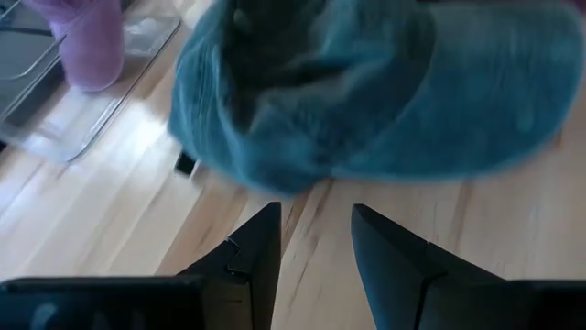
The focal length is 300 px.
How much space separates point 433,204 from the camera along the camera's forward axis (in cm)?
17.8

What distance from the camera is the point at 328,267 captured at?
18.0 centimetres

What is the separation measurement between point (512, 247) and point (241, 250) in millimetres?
156

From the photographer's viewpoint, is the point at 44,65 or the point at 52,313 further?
the point at 44,65

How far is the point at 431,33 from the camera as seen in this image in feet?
0.564

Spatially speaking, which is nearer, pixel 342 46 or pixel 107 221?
pixel 342 46

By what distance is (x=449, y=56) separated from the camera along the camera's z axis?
169 mm

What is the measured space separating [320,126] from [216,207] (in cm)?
11.0

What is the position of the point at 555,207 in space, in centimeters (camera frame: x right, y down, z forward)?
(14.0, 2.2, 15.8)

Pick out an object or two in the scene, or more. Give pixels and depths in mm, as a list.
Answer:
- hat [366,93]: 166 mm

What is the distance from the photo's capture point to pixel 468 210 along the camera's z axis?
171 mm

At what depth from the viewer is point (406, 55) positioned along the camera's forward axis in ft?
0.546

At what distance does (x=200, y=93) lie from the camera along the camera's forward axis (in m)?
0.184

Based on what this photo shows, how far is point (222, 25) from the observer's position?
0.609 ft

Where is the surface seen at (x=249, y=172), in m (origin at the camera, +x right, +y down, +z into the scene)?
(-0.027, 0.003, 0.177)

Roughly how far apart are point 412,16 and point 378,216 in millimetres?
138

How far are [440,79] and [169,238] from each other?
0.708 ft

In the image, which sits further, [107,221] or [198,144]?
[107,221]
